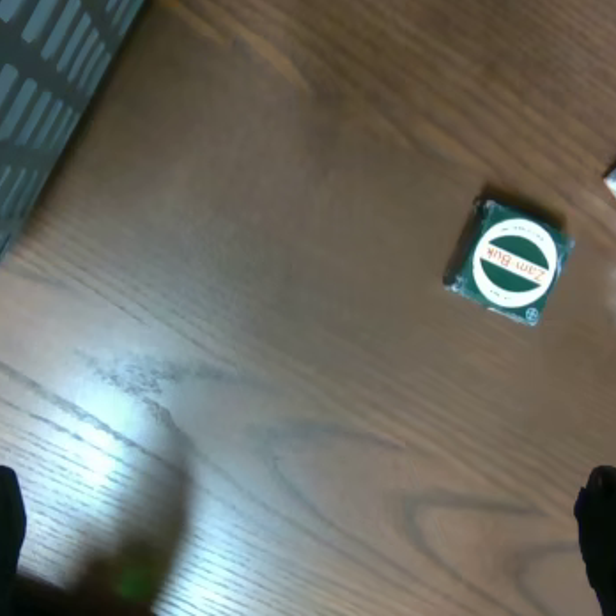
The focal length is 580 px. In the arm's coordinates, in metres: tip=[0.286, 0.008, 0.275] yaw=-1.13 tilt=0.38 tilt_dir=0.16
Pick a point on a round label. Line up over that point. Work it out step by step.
Round label: pixel (514, 254)
Where the gripper would land: (246, 310)
Gap right in the picture ~ 0.166 m
Gap up in the picture ~ 0.039 m
Picture right, in the arm's axes = (cos(yaw), sin(yaw)) = (cos(-1.13), sin(-1.13)) = (0.427, -0.904)
Picture up, in the arm's axes = (-sin(yaw), cos(yaw)) = (0.904, 0.427)
Move = gap right * picture right + gap up * picture up = 0.166 * (0.427, -0.904) + 0.039 * (0.904, 0.427) = (0.106, -0.133) m
Goal = tip + move = (0.286, 0.008) + (0.106, -0.133) = (0.392, -0.125) m
Length of the move = sqrt(0.106**2 + (-0.133)**2) = 0.170 m
Lined up already (within 0.02 m)? 0.170 >= 0.02, so no
